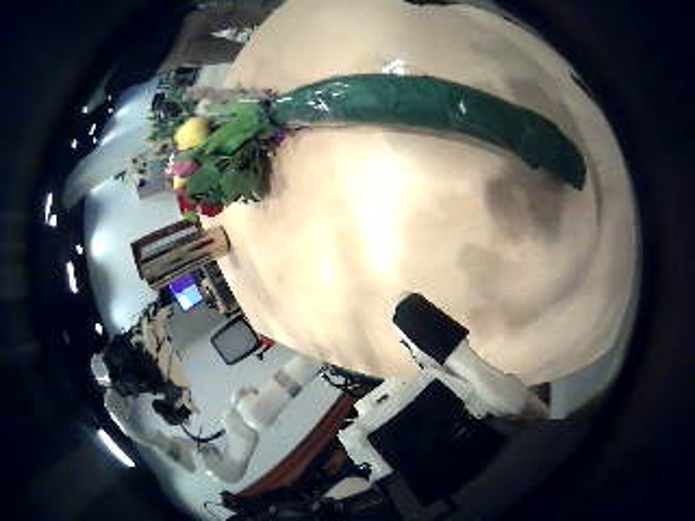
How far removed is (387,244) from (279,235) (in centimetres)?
20.4

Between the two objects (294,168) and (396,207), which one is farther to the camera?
(294,168)

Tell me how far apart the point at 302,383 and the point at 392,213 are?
563 millimetres

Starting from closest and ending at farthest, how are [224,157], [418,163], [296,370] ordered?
[418,163] → [224,157] → [296,370]

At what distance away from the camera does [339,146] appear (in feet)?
0.54

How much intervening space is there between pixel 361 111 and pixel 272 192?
207 millimetres

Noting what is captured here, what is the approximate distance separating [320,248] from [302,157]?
0.13 meters

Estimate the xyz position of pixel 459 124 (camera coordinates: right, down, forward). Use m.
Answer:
(0.078, -0.088, 0.075)

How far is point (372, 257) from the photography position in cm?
20.0

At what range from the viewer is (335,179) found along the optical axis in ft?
0.61

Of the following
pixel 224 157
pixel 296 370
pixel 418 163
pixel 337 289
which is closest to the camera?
pixel 418 163

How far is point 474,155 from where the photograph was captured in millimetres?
99

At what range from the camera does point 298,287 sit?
1.076ft

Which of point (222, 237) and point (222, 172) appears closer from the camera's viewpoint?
point (222, 172)

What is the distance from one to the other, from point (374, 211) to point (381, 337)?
0.20 m

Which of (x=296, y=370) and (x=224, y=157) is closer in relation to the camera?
(x=224, y=157)

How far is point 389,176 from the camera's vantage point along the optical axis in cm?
15.0

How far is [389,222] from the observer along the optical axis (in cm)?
17.0

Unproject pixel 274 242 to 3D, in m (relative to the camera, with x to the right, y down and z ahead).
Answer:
(-0.131, -0.028, 0.314)

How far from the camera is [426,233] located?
152 mm

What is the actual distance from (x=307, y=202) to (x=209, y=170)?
5.61 inches

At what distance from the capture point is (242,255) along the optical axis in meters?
0.45

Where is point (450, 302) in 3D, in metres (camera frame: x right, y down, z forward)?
(0.123, 0.052, 0.162)
